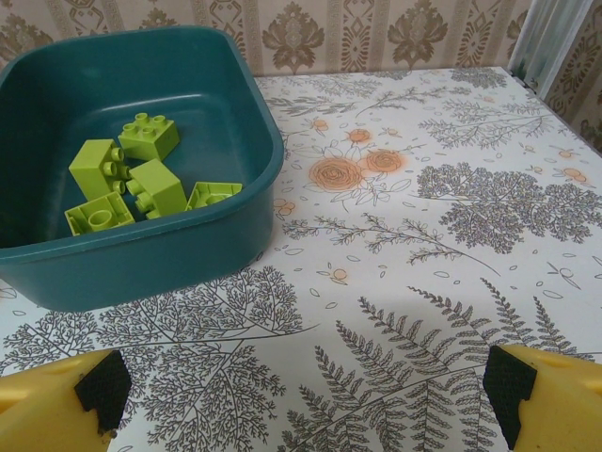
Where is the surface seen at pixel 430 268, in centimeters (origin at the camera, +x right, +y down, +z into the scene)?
(7.4, 2.5, 21.6)

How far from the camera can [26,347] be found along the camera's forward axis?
184 mm

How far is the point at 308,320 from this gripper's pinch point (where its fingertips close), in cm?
10.1

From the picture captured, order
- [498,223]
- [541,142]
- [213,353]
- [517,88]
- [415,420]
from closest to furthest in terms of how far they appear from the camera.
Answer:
[415,420]
[213,353]
[498,223]
[541,142]
[517,88]

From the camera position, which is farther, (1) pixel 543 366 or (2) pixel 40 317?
(2) pixel 40 317

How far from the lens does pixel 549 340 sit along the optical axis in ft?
0.603

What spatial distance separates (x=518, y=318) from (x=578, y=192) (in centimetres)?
13.0

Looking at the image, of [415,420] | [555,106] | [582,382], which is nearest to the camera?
[582,382]

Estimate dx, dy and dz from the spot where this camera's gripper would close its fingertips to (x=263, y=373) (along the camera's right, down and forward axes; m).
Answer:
(-0.020, 0.035, 0.081)

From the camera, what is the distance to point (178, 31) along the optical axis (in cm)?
30.9

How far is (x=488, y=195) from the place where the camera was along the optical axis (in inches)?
10.22

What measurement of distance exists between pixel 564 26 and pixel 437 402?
43.0 centimetres

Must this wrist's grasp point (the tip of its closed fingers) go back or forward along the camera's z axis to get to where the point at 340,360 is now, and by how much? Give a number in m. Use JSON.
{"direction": "forward", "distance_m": 0.085}

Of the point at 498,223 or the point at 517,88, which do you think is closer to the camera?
the point at 498,223

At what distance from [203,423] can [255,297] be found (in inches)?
2.63

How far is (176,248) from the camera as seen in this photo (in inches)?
6.66

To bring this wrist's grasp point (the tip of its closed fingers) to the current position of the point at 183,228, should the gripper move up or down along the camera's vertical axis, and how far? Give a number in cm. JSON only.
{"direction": "up", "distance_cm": 3.4}

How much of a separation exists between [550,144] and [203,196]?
282mm

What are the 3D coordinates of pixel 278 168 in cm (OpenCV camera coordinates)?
(-1.2, -2.8, 17.7)

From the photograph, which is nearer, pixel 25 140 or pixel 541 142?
pixel 25 140

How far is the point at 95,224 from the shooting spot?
217 mm

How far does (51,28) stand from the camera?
37.8 centimetres

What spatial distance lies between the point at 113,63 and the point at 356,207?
0.245 metres

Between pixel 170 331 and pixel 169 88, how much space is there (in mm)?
240

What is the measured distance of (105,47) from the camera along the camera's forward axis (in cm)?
30.5

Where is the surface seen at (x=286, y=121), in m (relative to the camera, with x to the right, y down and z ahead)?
(-0.016, -0.094, 0.330)

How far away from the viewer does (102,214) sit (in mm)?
217
